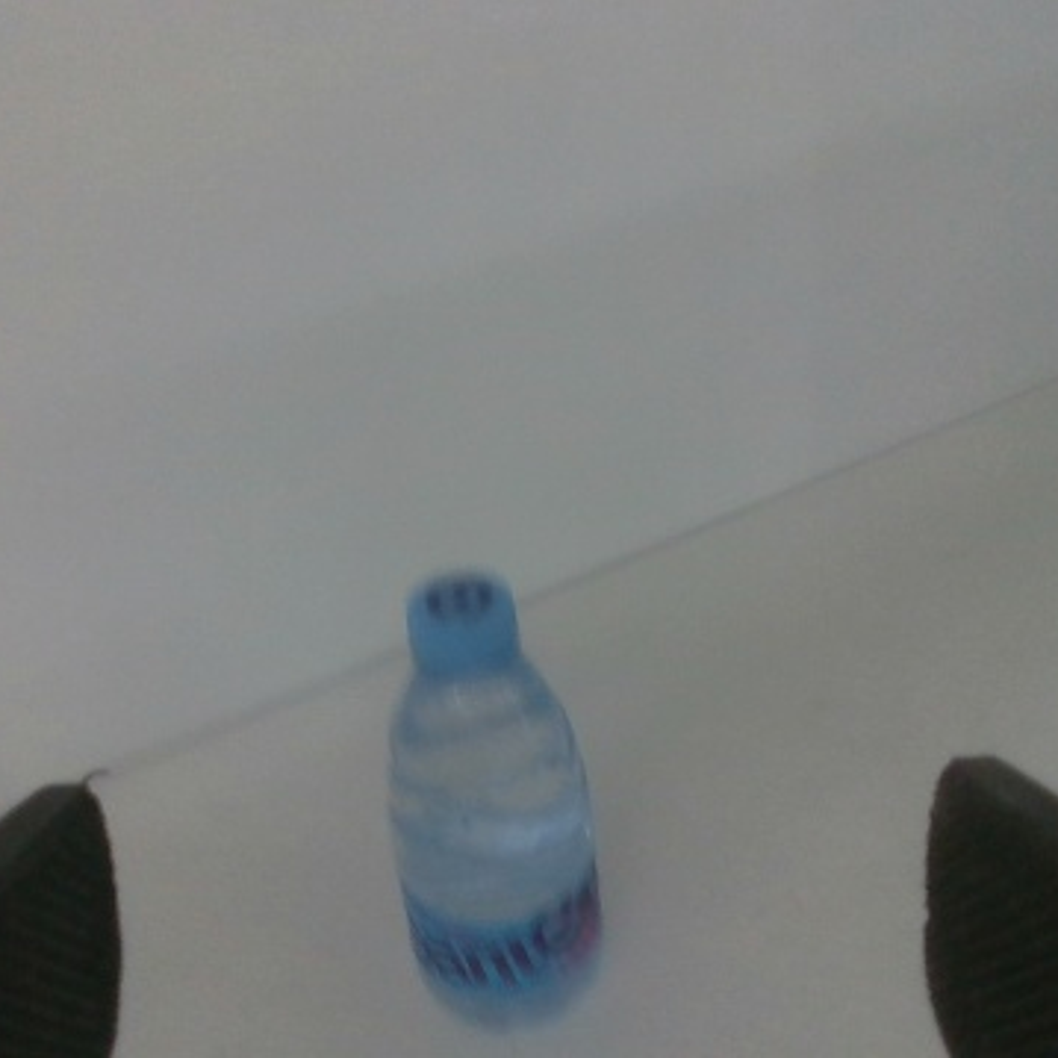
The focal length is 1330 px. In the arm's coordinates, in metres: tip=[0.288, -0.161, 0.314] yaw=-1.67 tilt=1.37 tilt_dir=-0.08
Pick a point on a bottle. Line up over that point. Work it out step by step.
Bottle: pixel (490, 808)
Spot straight below the gripper: below the picture
Offset right in the picture: about -0.020 m
Offset up in the picture: about 0.191 m
Picture right, in the arm's axes = (cos(yaw), sin(yaw)) = (cos(-1.67), sin(-1.67)) = (-0.099, -0.995)
Picture up, in the arm's axes = (-sin(yaw), cos(yaw)) = (0.995, -0.099)
Move = offset right * picture right + offset up * picture up = -0.020 * (-0.099, -0.995) + 0.191 * (0.995, -0.099) = (0.192, 0.001) m
Goal = tip + move = (0.288, -0.161) + (0.192, 0.001) = (0.480, -0.160) m
Distance to move = sqrt(0.192^2 + 0.001^2) = 0.192 m
Lined up before moving (within 0.02 m)? 0.192 >= 0.02, so no
